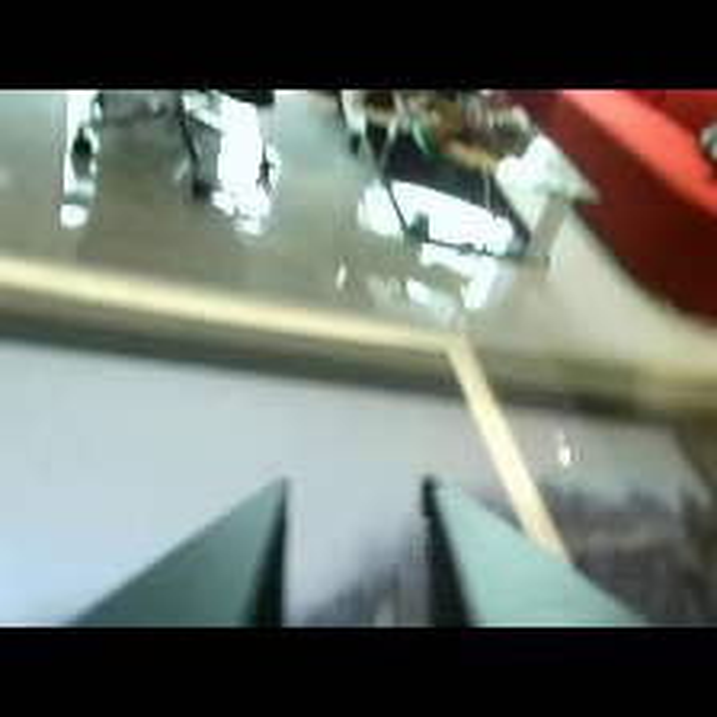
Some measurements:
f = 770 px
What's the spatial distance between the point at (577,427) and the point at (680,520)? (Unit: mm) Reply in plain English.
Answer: Around 116 millimeters.
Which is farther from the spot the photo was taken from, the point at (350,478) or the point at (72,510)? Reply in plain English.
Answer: Farther: the point at (350,478)
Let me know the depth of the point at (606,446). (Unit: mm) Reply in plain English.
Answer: Roughly 692 millimeters from the viewpoint.
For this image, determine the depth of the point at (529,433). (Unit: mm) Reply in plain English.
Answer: Roughly 672 millimeters from the viewpoint.
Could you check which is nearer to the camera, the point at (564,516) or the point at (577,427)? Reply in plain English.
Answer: Closer: the point at (564,516)
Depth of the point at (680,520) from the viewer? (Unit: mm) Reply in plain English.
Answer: 637 millimeters from the camera.
